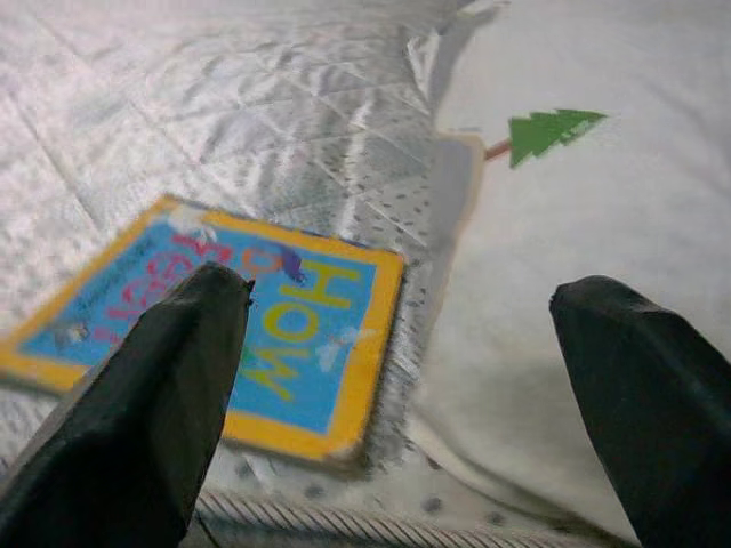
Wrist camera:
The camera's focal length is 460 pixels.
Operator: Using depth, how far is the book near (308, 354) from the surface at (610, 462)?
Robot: The book near (308, 354) and the surface at (610, 462) sit about 7.5 inches from each other.
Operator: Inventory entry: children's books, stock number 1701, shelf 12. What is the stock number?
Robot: It is 1701.
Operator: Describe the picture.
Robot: Two dark gripper fingers are in front of a blue book with a yellow border and a white cloth with a green tree, both on a shiny quilted surface.
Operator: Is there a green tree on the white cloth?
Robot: Yes, the white cloth has a green tree on it.
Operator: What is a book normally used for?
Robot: A book is normally used for reading.
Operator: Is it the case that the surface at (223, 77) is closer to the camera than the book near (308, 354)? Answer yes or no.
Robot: No
